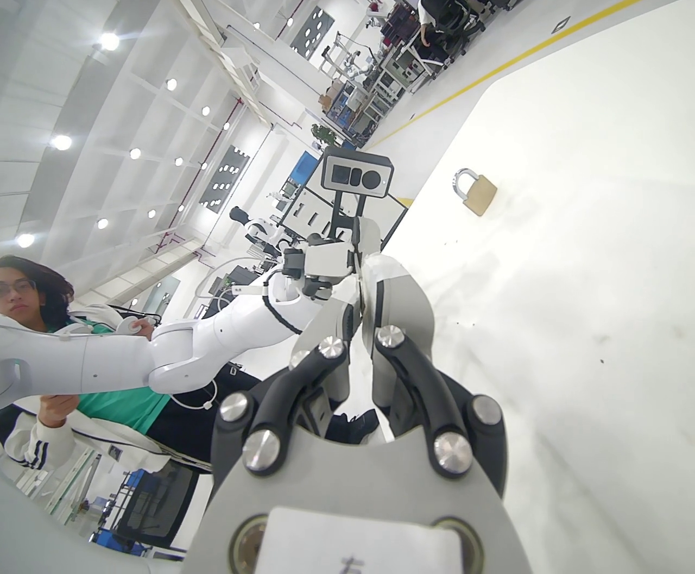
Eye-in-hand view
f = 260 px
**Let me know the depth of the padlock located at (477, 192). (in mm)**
approx. 356 millimeters

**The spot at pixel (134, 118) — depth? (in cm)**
approx. 364.1 centimeters

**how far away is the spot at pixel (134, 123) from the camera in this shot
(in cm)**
approx. 369.8 centimeters

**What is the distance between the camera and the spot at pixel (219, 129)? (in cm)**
approx. 563.5 centimeters

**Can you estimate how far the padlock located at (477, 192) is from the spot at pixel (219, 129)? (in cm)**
approx. 689.4 centimeters

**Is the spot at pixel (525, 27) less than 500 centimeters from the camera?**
yes

